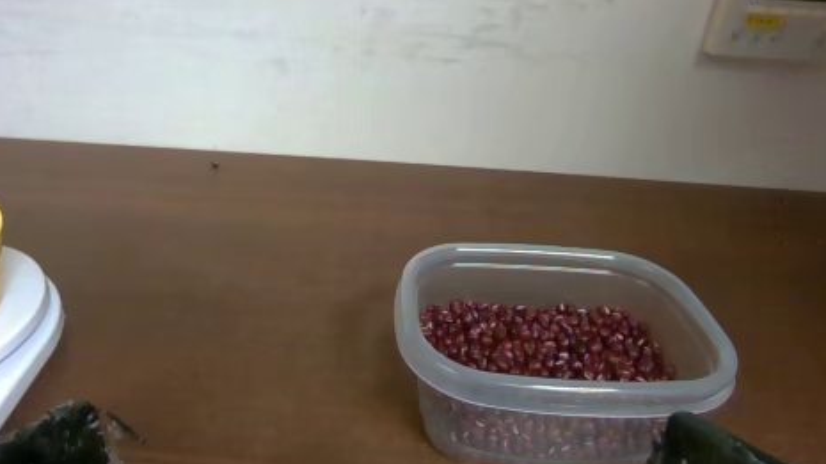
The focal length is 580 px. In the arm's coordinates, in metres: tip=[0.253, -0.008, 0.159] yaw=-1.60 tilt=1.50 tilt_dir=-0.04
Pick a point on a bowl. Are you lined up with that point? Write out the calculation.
Bowl: pixel (510, 420)
Going straight down, the gripper lands: below the image
Error right in the image ≈ 0.064 m
Error up in the image ≈ 0.123 m
Image right, in the arm's axes = (cos(yaw), sin(yaw)) = (cos(-1.60), sin(-1.60)) = (-0.029, -1.000)
Image up, in the arm's axes = (-sin(yaw), cos(yaw)) = (1.000, -0.029)
Move = error right · image right + error up · image up = 0.064 · (-0.029, -1.000) + 0.123 · (1.000, -0.029) = (0.121, -0.068) m
Target = tip + move = (0.253, -0.008) + (0.121, -0.068) = (0.374, -0.076) m
Length of the move = √(0.121² + (-0.068)²) = 0.139 m
Lined up (within 0.02 m)? 0.139 ≥ 0.02, so no
